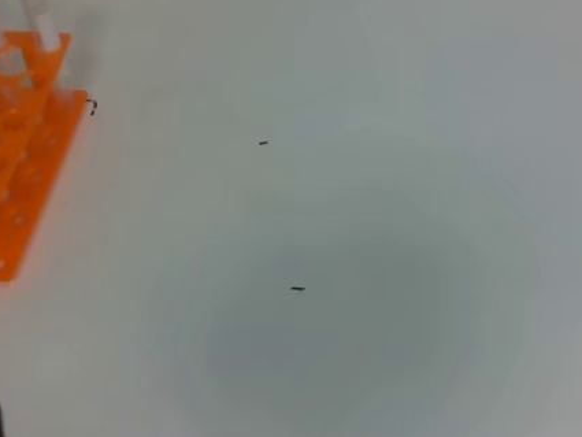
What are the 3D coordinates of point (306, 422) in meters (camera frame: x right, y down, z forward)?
(0.008, 0.103, 0.414)

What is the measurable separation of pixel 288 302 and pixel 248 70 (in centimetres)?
21.6

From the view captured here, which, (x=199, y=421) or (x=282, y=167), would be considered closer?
(x=199, y=421)

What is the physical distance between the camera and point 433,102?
1.896ft

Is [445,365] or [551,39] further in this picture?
[551,39]

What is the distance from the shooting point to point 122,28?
65.6 centimetres

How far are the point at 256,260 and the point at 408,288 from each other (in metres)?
0.091

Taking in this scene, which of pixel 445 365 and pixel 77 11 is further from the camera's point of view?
pixel 77 11

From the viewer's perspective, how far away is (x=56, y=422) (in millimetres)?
422

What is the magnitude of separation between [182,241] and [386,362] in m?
0.147

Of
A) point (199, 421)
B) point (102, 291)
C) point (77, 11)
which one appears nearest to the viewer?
point (199, 421)

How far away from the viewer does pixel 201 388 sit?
431 mm

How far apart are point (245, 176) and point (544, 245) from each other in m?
0.190

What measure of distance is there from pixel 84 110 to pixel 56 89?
3.1cm

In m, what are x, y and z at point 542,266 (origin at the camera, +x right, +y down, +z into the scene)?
(0.145, 0.028, 0.475)

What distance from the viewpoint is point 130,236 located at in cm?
50.6

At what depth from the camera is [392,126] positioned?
0.562 m

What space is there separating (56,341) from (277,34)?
303 millimetres

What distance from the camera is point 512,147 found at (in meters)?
0.542

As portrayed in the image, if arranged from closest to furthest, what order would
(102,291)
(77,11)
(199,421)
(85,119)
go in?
(199,421), (102,291), (85,119), (77,11)

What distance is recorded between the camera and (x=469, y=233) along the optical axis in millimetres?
494

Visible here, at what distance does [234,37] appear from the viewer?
0.640 metres

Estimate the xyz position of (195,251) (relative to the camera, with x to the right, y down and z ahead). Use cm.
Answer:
(-5.8, 2.0, 49.5)
